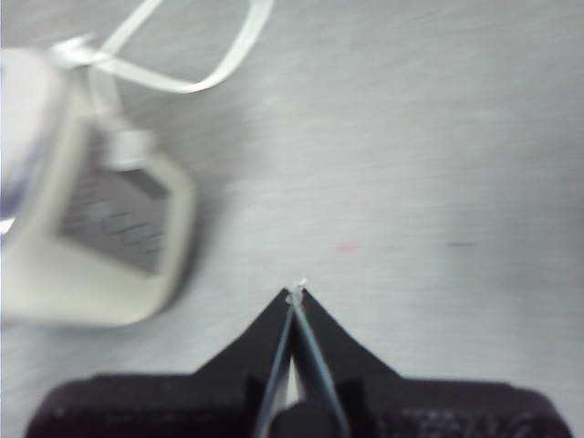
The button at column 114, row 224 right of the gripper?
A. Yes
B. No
B.
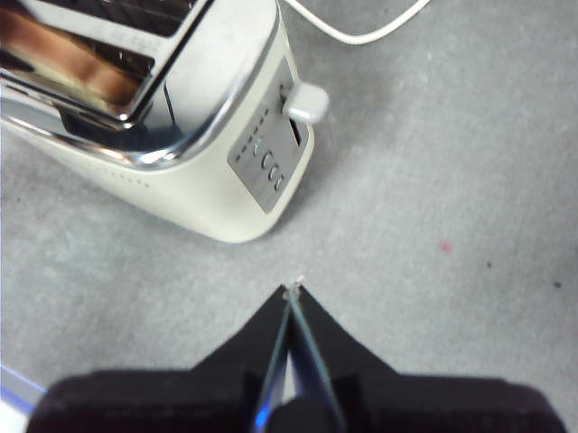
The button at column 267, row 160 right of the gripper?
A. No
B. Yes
A.
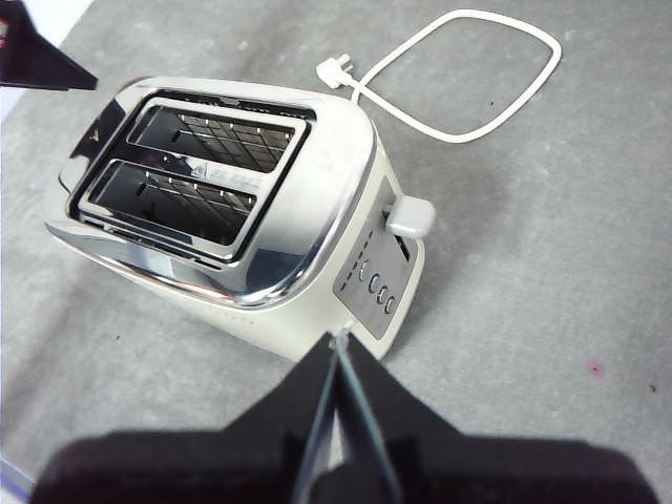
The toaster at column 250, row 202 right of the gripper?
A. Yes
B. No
B.
